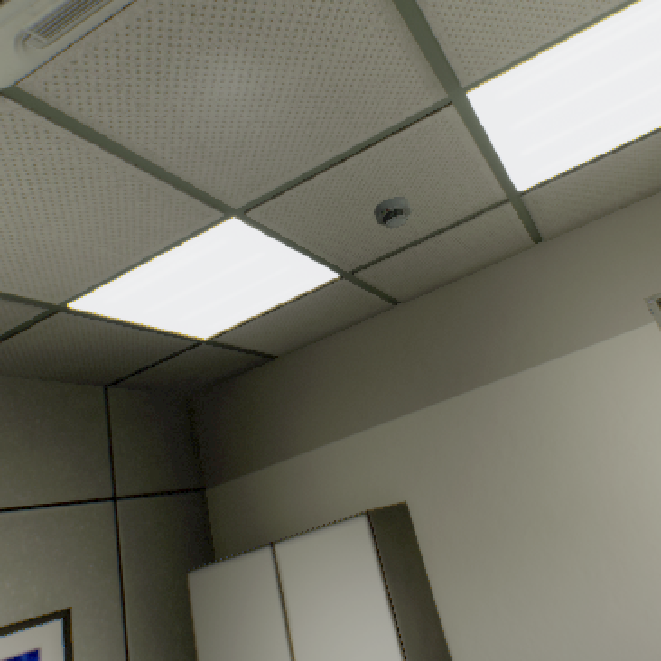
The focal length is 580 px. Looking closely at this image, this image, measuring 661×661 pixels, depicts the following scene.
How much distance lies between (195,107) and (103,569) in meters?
2.78

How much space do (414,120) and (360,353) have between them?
85.3 inches

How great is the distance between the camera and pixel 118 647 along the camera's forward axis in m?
3.45

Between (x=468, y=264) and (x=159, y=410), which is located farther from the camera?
(x=159, y=410)

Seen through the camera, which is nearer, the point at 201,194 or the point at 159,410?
the point at 201,194

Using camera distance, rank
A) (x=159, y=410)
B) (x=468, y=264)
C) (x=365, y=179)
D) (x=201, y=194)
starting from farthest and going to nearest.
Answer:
(x=159, y=410) > (x=468, y=264) > (x=365, y=179) > (x=201, y=194)

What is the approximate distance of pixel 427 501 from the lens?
3640mm

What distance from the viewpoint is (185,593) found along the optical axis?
396 cm

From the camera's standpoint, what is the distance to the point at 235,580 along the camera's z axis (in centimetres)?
350

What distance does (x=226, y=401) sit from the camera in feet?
14.7

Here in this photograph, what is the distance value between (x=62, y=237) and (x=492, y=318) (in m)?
2.47

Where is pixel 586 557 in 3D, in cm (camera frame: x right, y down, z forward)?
(136, 117, 318)

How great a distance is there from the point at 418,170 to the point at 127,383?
2.55 metres

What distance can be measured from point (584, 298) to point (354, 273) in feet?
4.54

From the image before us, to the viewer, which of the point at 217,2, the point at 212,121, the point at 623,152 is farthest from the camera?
the point at 623,152

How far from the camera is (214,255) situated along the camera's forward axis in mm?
2636

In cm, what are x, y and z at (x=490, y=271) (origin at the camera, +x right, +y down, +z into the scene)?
(104, -39, 365)

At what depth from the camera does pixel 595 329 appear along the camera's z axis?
130 inches

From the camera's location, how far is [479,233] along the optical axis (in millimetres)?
3139

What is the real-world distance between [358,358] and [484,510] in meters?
1.22

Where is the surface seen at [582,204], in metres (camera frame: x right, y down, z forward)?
(1.44, -0.72, 3.12)

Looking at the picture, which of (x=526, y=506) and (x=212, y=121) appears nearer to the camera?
(x=212, y=121)

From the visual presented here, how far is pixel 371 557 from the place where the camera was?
10.3ft
